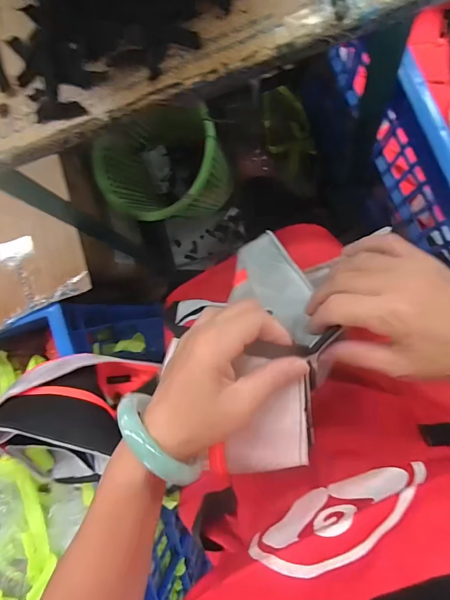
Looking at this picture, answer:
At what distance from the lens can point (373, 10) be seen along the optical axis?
263 mm

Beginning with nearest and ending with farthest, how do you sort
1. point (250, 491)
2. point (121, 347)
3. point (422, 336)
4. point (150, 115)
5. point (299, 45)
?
1. point (422, 336)
2. point (299, 45)
3. point (250, 491)
4. point (121, 347)
5. point (150, 115)

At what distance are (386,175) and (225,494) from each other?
0.524m

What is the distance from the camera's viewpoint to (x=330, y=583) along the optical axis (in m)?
0.212

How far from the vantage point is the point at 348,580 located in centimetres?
20.8

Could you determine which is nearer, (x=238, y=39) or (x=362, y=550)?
(x=362, y=550)

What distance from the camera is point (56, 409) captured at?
65.1 cm

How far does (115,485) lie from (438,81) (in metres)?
0.773

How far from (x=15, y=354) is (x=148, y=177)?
50.3 centimetres

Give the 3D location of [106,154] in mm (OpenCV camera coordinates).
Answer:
(-253, -312, 804)

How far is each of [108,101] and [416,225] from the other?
0.494m

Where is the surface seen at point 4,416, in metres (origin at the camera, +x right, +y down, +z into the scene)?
(-0.350, 0.185, 0.596)

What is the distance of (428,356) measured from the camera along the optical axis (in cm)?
24.5

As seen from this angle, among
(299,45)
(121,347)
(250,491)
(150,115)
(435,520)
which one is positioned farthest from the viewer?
(150,115)

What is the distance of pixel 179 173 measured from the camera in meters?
0.957

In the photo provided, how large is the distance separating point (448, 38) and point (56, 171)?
2.264 ft

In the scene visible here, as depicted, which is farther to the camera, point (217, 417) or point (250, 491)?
point (250, 491)

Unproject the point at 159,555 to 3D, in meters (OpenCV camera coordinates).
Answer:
(-0.119, 0.464, 0.683)

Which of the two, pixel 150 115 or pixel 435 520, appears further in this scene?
pixel 150 115

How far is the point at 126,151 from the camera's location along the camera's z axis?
85.0 cm

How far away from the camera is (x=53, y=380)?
51.8 cm

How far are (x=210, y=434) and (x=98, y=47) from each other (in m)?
0.297

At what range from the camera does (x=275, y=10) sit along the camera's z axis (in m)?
0.272
